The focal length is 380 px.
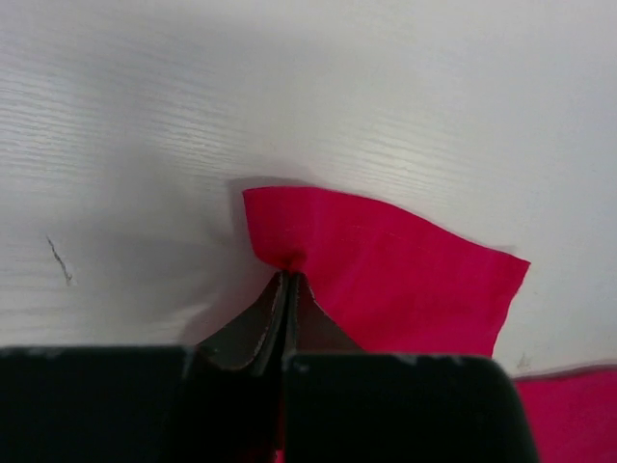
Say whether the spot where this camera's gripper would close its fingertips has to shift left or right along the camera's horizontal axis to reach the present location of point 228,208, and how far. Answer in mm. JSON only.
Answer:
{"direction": "left", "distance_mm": 26}

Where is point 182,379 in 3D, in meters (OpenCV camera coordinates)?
(-0.011, 0.012, 0.032)

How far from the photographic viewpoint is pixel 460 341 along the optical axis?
22.8 cm

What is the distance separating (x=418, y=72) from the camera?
17.0 cm

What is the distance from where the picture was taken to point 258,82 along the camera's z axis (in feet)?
0.469

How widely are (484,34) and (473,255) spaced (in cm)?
11.2

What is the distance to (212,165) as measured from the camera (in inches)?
5.69

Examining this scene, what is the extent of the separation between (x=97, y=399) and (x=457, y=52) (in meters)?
0.196

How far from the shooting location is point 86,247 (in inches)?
5.28

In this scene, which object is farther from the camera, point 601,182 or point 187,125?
point 601,182

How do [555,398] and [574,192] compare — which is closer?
[574,192]

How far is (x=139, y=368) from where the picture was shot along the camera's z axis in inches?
1.27

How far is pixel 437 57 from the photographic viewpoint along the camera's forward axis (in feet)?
0.563

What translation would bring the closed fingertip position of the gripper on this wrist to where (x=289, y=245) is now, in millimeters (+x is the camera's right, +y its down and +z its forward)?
(-2, -13, 7)

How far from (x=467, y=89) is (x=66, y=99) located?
0.170m

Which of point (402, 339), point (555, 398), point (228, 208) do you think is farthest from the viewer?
point (555, 398)

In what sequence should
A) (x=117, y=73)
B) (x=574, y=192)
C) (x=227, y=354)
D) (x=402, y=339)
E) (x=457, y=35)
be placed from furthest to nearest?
(x=574, y=192)
(x=402, y=339)
(x=457, y=35)
(x=117, y=73)
(x=227, y=354)

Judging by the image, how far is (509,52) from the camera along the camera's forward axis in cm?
18.8

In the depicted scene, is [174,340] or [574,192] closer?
[174,340]

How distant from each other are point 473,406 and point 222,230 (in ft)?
0.435

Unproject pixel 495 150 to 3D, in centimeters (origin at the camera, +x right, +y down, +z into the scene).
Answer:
(10.1, -4.6, 20.2)

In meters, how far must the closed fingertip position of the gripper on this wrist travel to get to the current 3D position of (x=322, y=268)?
0.024

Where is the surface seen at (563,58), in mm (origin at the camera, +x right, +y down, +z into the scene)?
(140, -97, 205)

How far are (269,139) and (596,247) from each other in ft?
0.847

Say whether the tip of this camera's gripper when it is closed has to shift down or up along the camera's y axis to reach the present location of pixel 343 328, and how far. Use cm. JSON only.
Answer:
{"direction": "down", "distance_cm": 2.9}

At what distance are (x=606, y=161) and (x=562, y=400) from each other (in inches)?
7.69

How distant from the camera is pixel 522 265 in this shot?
0.761 feet
